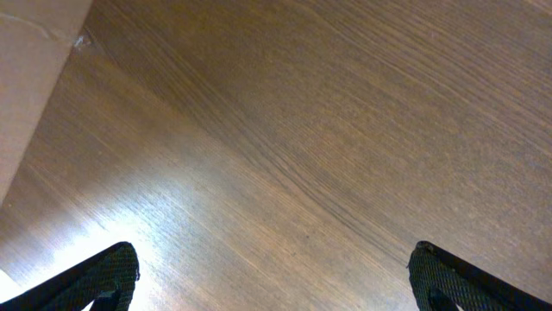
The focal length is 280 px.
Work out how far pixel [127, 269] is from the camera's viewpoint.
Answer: 0.089 m.
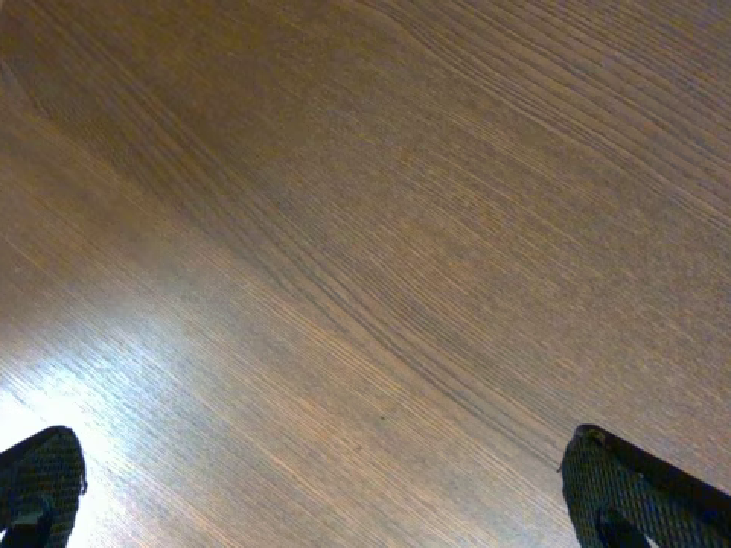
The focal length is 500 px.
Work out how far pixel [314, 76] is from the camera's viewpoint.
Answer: 0.314 m.
